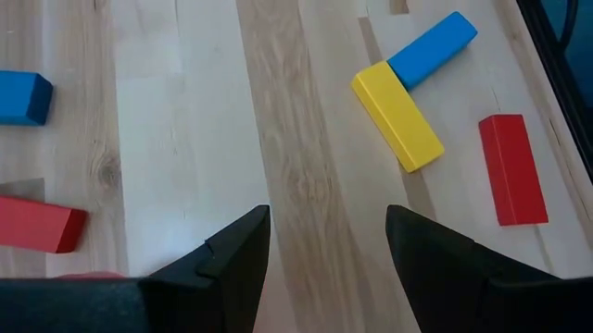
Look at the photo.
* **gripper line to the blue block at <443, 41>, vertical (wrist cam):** Up by 0.07 m
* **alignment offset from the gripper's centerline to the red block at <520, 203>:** Right by 0.13 m, then down by 0.03 m
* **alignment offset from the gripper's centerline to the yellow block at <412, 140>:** Right by 0.06 m, then up by 0.01 m
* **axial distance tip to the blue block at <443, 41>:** 0.14 m
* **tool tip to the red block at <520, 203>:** 0.15 m
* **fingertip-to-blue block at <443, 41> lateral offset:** Right by 0.09 m
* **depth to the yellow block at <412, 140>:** 0.19 m
